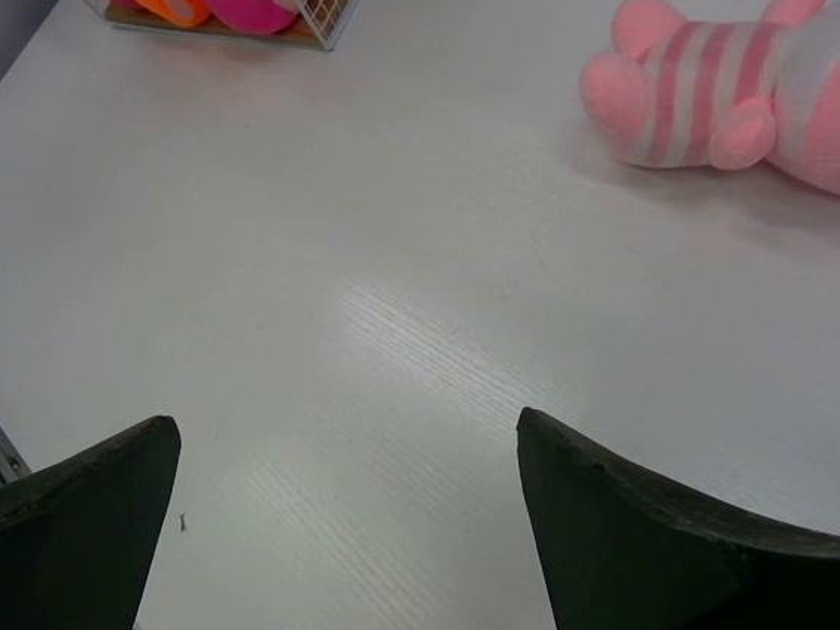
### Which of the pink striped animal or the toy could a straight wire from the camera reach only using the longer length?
The toy

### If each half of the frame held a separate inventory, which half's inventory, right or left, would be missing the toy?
Right

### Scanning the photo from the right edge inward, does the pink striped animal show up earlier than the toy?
Yes

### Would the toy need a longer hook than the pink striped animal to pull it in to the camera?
Yes

